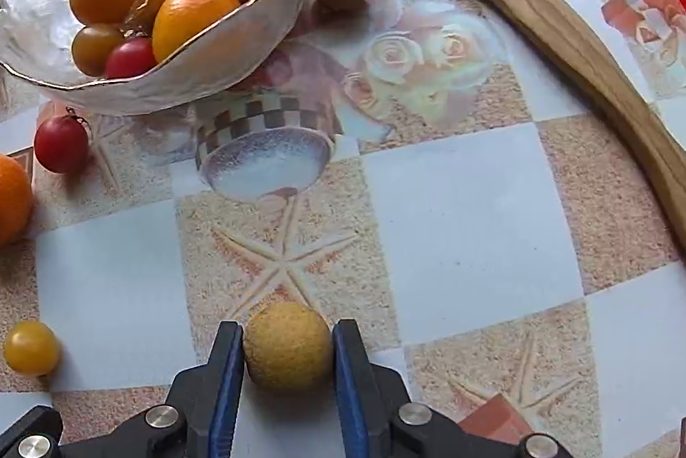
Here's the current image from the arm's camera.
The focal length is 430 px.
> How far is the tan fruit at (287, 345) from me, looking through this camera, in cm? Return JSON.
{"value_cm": 10.6}
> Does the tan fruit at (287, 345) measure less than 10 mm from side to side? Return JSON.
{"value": false}
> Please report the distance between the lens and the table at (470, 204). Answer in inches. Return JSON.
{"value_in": 5.1}
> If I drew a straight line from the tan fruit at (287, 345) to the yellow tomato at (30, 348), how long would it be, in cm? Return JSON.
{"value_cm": 9.6}
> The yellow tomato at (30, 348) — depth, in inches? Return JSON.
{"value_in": 5.1}
